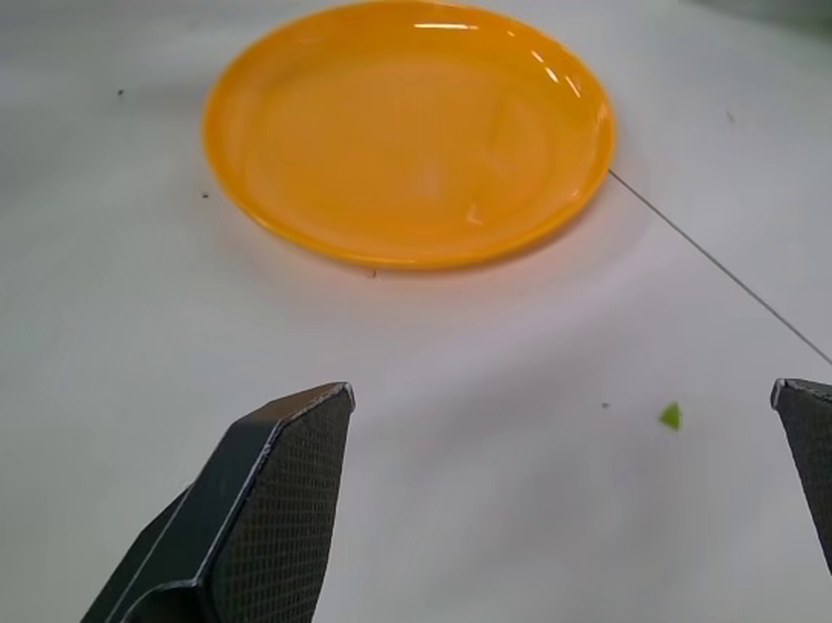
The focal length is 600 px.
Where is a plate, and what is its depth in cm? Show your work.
Location: (396, 133)
Opposite edges: (203, 134), (614, 134)
Apparent span = 614 - 203 = 411 px
Physical span: about 21.3 cm
Distance from the camera = focal length * physical span / apparent span = 600 * 21.3 / 411 = 31.1 cm
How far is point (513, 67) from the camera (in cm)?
36.0
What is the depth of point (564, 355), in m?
0.267
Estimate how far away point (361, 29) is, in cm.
35.8
